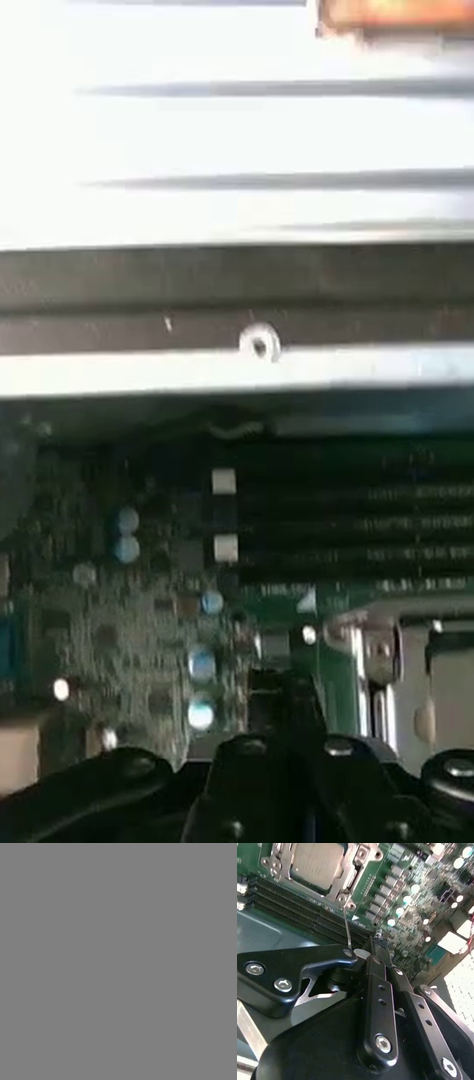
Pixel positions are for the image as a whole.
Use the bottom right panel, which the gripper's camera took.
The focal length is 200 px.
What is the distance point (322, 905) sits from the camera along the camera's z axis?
21.1cm

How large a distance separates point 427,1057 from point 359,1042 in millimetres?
24

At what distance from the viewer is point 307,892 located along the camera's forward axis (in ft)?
0.664

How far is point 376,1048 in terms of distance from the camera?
6.0cm

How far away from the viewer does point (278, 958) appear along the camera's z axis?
8.5 centimetres

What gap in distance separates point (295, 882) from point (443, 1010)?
0.177 m

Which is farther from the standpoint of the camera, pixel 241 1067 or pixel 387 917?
pixel 387 917

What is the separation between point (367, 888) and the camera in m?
0.195

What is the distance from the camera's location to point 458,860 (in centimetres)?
16.3

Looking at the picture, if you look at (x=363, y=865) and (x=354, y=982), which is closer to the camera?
(x=354, y=982)

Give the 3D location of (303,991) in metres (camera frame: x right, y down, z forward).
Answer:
(-0.026, 0.015, 0.097)

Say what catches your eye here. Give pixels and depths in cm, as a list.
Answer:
- thin silver locking lever (346, 927): 21.8 cm
- cpu cover (352, 876): 18.4 cm

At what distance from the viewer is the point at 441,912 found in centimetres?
20.0

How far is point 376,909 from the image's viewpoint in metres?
0.199

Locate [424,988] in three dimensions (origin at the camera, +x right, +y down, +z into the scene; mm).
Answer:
(43, 16, 121)

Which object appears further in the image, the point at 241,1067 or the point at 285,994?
the point at 241,1067

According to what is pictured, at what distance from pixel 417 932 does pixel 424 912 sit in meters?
0.024

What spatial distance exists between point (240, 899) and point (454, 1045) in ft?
0.738
